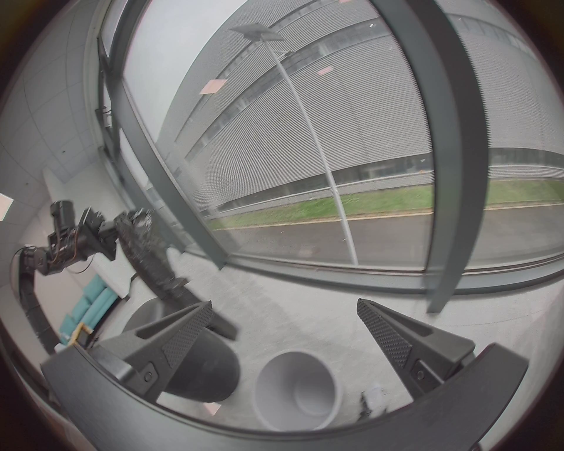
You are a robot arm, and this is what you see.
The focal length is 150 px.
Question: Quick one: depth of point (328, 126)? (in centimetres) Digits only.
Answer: 36.7

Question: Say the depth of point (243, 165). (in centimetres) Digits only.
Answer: 60.9

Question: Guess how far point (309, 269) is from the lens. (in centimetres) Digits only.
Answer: 79.6

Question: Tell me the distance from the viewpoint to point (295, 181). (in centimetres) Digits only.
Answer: 54.0

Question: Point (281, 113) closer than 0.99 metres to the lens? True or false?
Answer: True

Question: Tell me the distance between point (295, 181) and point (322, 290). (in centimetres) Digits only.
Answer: 53.1

